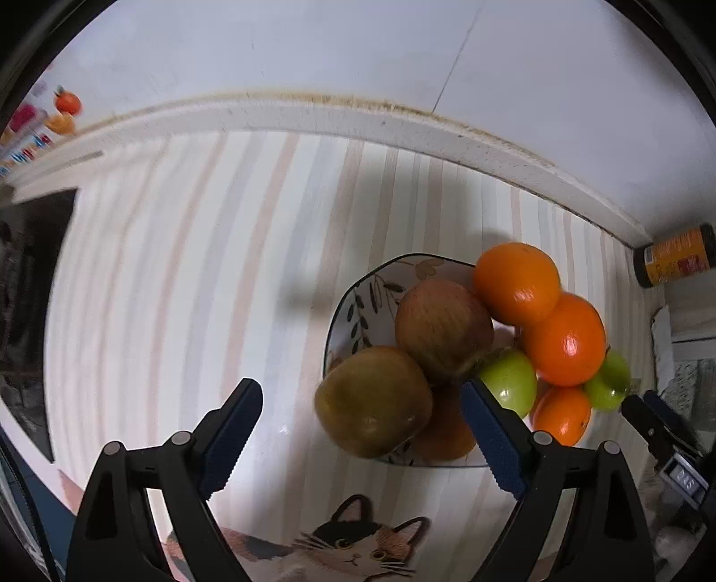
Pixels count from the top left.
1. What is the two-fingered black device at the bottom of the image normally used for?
It is normally used for grasping and holding objects.
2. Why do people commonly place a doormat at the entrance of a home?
A doormat allows people to wipe dirt and moisture from their shoes before entering.
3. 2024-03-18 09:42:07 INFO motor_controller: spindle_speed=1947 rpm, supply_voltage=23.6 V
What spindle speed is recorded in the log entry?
1947 rpm
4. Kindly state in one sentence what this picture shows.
The picture shows a gripper positioned over a striped surface beside a dish of assorted fruit.
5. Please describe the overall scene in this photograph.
A patterned dish piled with fruit, including oranges and green apples, rests on a surface covered with striped material. A picture of a cat is visible near the bottom edge, and a pale wall runs along the top. Two dark gripper fingers with blue pads reach in from the lower part of the view.
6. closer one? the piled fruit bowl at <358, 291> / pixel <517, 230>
the piled fruit bowl at <358, 291>
